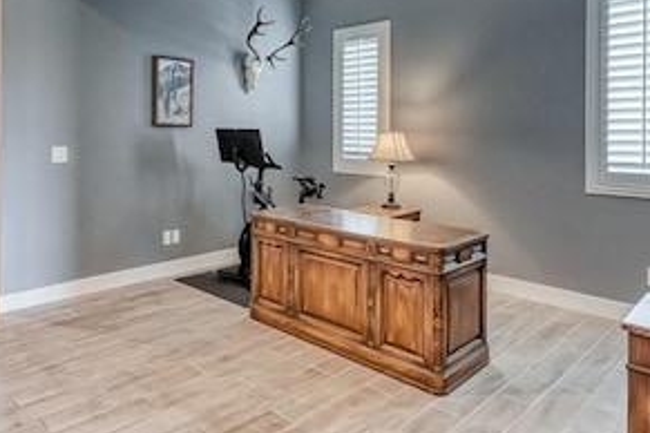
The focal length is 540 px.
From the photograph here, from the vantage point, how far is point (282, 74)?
557cm

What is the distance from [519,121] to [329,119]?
70.4 inches

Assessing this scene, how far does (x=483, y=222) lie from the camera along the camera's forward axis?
4.80m

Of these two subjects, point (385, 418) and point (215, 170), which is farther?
point (215, 170)

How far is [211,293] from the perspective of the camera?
422 cm

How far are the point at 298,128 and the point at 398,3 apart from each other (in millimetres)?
1633

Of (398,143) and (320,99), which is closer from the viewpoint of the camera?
(398,143)

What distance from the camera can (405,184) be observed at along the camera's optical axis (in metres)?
5.15

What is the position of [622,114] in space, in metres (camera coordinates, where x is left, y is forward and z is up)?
(-1.86, 4.12, 0.72)

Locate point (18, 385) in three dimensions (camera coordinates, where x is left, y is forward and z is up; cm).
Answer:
(152, 253, -84)

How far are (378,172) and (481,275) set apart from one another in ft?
7.40

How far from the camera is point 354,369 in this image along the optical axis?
10.3 ft

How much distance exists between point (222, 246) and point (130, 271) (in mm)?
1033

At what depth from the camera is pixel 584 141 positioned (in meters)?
4.29

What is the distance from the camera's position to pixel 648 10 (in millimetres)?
3939

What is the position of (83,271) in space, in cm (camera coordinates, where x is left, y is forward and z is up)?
(186, 393, -42)

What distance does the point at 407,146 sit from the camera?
4.78 metres

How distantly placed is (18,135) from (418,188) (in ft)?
11.0

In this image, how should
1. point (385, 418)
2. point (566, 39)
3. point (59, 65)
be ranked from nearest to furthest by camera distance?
point (385, 418) < point (59, 65) < point (566, 39)

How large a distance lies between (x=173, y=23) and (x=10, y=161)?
1888mm

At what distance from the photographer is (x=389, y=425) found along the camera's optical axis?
2.64m

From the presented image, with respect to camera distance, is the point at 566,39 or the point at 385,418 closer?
the point at 385,418

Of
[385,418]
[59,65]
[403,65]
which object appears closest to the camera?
[385,418]
